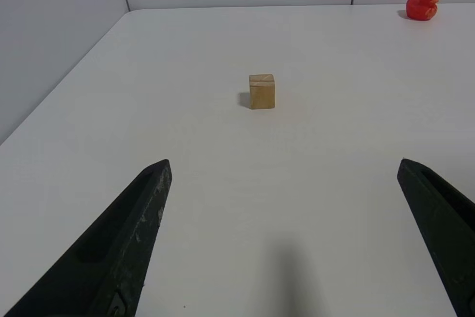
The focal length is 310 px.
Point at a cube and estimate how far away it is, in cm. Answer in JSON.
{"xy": [262, 92], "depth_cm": 30.5}
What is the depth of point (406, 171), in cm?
11.4
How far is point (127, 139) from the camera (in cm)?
29.2
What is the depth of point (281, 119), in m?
0.30
